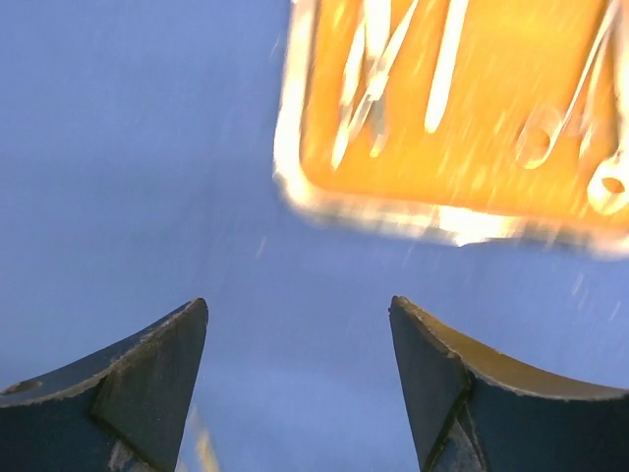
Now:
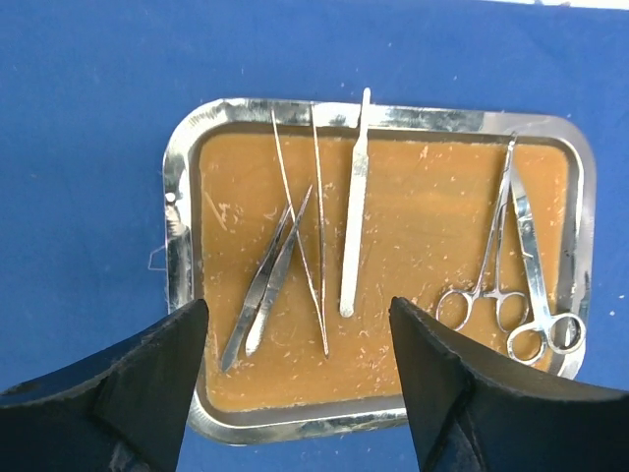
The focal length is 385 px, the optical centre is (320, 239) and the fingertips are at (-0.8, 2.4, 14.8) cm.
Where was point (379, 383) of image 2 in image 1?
[456, 193]
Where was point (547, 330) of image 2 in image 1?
out of view
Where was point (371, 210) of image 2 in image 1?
[468, 29]
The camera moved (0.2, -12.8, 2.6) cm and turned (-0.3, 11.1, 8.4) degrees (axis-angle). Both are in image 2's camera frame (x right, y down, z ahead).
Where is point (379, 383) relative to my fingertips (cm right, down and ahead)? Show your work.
In image 1: (456, 193)
Lens distortion: small
Corrected for the turn = (456, 193) rotated by (0.3, -11.1, -8.4) degrees = (369, 180)
Disparity in y = 180 − 383 = -203 px
Pixels from centre = 180 − 239 = -59 px
Depth = (focal length × move down − pixels from centre × move ahead) ÷ disparity = (385 × (-12.8) − (-59) × 2.6) ÷ (-203) = (-4928 − (-153.4)) ÷ (-203) = -4774.6 ÷ (-203) = 23.5 cm
Right of the camera = (x − centre x) × depth ÷ focal length = (379 − 320) × 23.5 ÷ 385 = 3.6 cm
Down from the camera = (y − centre y) × depth ÷ focal length = (383 − 239) × 23.5 ÷ 385 = 8.8 cm
Offset = (right, down, depth) − fingertips = (3.6, 8.8, 23.5) − (-0.8, 2.4, 14.8) = (4.4, 6.4, 8.7) cm
Between the fingers? no
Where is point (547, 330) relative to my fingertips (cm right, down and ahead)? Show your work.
In image 1: out of view, so can't triangulate
Estimated depth ≈ 24.6 cm
Right of the camera ≈ 14.7 cm
Down from the camera ≈ 5.9 cm
Offset = (right, down, depth) − fingertips = (14.7, 5.9, 24.6) − (-0.8, 2.4, 14.8) = (15.5, 3.5, 9.8) cm
Between the fingers? no
